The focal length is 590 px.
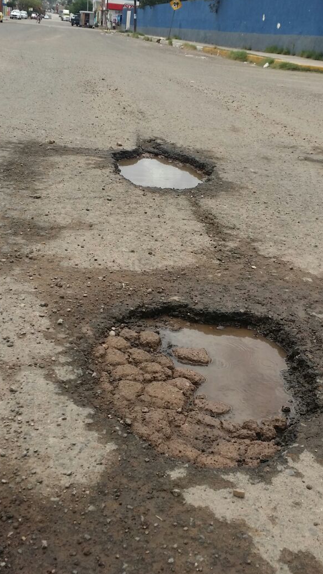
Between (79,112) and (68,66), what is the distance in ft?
23.9

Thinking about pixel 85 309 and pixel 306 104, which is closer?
pixel 85 309

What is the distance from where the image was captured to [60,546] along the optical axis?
6.24 ft

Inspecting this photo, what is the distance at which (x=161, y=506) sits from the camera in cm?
209

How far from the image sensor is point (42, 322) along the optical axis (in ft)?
10.4

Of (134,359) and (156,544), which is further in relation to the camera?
(134,359)

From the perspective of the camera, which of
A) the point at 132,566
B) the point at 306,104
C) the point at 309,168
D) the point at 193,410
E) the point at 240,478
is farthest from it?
the point at 306,104

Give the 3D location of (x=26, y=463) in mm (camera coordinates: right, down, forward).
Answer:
(-502, 655, 2224)

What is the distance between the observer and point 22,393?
2585 mm

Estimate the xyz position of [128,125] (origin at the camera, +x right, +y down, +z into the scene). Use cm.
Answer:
(-45, -223, 814)

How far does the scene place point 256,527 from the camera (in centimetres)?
205

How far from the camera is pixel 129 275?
3831 mm

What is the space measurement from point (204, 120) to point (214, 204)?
421cm

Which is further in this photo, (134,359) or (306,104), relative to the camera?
(306,104)

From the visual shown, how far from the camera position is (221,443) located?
99.7 inches

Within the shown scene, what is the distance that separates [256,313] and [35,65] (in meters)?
13.4

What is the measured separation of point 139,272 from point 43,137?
3.89 meters

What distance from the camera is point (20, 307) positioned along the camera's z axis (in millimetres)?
3282

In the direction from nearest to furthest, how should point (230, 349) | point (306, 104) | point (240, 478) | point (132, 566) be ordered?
point (132, 566) < point (240, 478) < point (230, 349) < point (306, 104)

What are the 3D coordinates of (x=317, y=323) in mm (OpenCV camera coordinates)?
(909, 213, 3450)

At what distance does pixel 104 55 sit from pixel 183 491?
840 inches

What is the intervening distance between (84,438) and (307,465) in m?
0.89

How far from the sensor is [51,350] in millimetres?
2924
